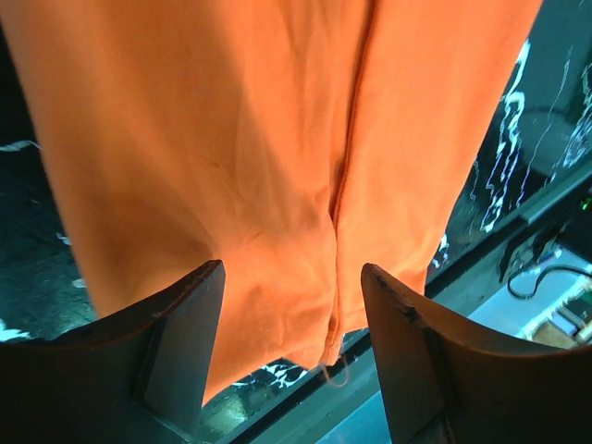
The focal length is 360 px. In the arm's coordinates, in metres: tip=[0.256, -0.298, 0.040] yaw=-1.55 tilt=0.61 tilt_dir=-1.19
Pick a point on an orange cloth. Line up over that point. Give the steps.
Orange cloth: at (292, 141)
Going straight down, the gripper lands at: (267, 243)
Error right in the image ≈ 0.015 m
Error up in the image ≈ 0.046 m
Image right, in the arm's axes = (cos(yaw), sin(yaw)) = (cos(-1.55), sin(-1.55)) = (0.021, -1.000)
Image up, in the arm's axes = (-sin(yaw), cos(yaw)) = (1.000, 0.021)
Move = error right × image right + error up × image up = 0.015 × (0.021, -1.000) + 0.046 × (1.000, 0.021) = (0.046, -0.014) m
New position = tip + move = (0.256, -0.298) + (0.046, -0.014) = (0.302, -0.312) m
Length of the move = √(0.046² + (-0.014)²) = 0.048 m
Lined up to begin with (within 0.02 m)? 0.048 ≥ 0.02, so no
